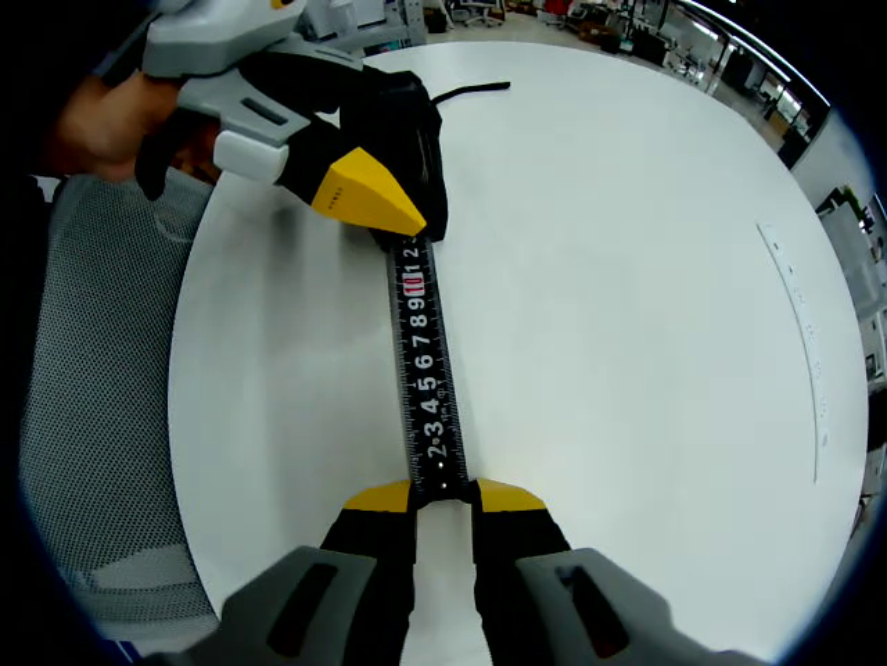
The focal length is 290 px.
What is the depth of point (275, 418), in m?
0.14
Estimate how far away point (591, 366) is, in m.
0.14
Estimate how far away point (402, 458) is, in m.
0.13
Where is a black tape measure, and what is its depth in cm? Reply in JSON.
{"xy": [435, 454], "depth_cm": 11.4}
